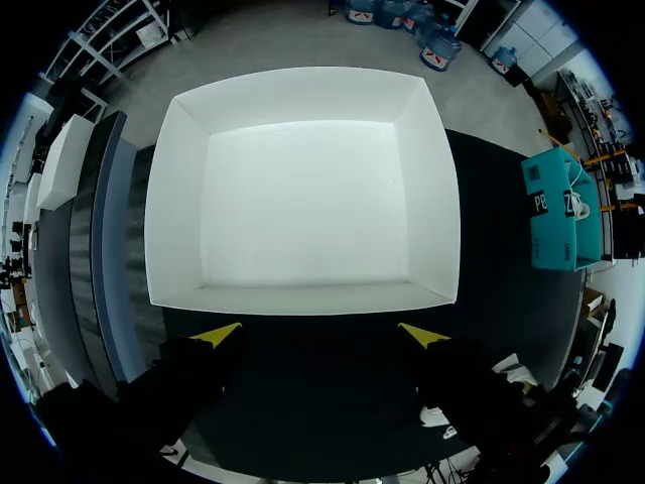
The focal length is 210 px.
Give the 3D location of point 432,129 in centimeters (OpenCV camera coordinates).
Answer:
(14.9, -15.7, 22.4)

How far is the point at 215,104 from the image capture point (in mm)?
255

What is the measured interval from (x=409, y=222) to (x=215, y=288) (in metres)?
0.348

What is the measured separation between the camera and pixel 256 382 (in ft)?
1.139

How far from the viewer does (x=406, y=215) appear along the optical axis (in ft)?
1.135

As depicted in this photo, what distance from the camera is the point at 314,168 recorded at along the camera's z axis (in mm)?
345

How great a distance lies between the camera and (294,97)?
0.274m

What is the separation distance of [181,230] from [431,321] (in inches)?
18.32

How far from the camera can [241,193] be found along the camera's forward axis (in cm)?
34.4

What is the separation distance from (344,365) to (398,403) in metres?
0.175

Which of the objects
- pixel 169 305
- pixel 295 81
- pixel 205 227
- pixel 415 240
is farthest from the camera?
pixel 205 227

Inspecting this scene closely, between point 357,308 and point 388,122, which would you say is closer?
point 357,308

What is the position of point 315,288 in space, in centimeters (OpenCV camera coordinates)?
(-0.8, 6.4, 32.3)

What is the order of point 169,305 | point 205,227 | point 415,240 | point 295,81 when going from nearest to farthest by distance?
point 169,305, point 295,81, point 415,240, point 205,227

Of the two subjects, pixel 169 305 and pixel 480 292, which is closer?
pixel 169 305

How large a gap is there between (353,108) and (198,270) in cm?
39.1

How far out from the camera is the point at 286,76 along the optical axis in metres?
0.223

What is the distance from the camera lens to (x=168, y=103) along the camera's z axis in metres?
0.268

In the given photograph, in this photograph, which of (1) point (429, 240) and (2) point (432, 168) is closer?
(2) point (432, 168)

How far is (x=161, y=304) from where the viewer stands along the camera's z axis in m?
0.206

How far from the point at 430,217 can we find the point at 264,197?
0.864 ft

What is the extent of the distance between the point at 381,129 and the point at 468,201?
8.80 inches

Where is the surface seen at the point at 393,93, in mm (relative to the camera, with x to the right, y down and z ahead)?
(113, -240, 254)
